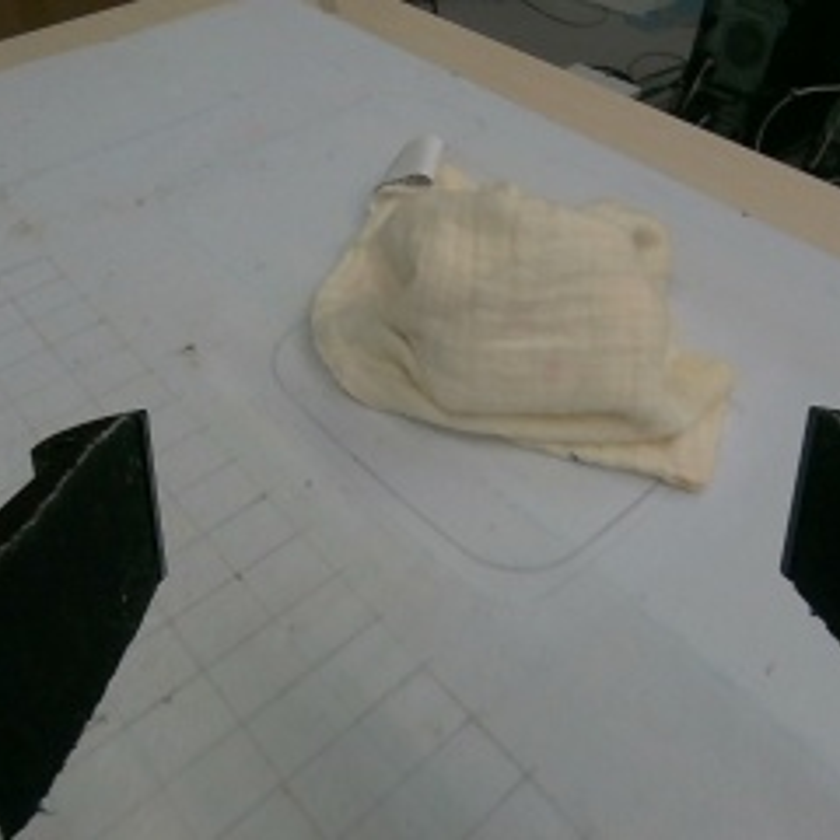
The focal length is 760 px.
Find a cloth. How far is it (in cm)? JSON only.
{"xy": [491, 313], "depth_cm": 23.6}
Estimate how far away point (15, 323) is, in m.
0.31
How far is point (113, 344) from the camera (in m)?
0.30
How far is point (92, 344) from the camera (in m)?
0.30
